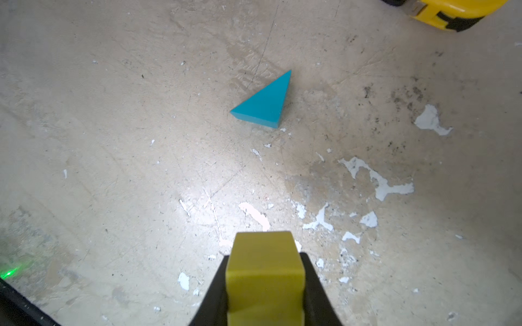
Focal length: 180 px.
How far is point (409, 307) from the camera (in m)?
0.172
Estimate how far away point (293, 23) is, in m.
0.167
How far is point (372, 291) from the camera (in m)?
0.174
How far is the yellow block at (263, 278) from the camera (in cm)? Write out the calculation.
True size ~ 3.0 cm
Edge pixels: (225, 278), (304, 278)
Apparent size = 304 - 225 = 79 px
Depth = focal length * true size / apparent size = 180 * 3.0 / 79 = 6.8 cm
